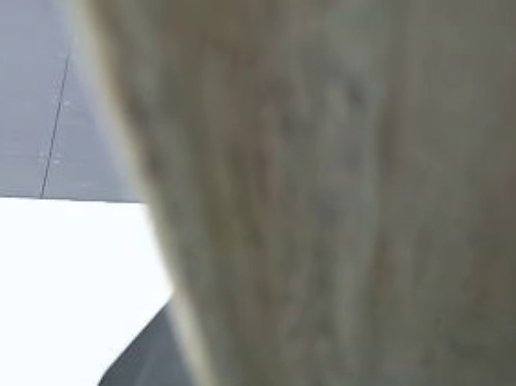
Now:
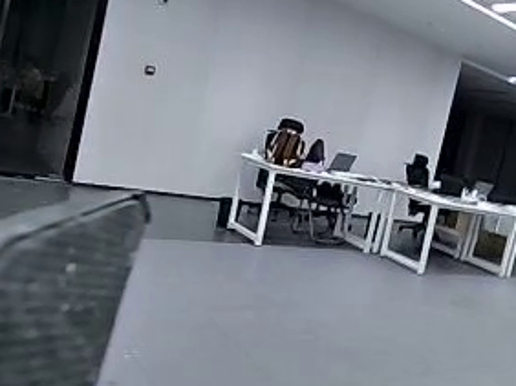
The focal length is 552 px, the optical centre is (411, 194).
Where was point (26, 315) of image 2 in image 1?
on the gripper
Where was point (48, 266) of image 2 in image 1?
on the gripper
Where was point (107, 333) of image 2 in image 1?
on the gripper
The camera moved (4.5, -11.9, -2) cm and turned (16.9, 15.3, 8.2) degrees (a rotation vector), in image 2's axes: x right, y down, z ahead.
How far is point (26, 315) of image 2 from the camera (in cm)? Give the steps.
In image 1: it moves with the camera, so can't triangulate
Estimated depth ≈ 6.0 cm
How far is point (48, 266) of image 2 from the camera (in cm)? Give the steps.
In image 1: it moves with the camera, so can't triangulate
Estimated depth ≈ 6.6 cm
